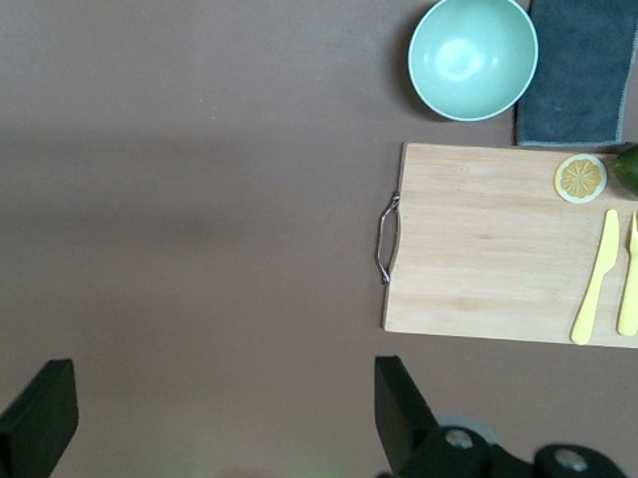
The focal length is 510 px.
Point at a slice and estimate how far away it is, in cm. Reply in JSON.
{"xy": [582, 172], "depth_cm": 58.1}
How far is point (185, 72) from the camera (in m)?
0.58
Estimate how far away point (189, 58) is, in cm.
57.9
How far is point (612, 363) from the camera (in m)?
0.64
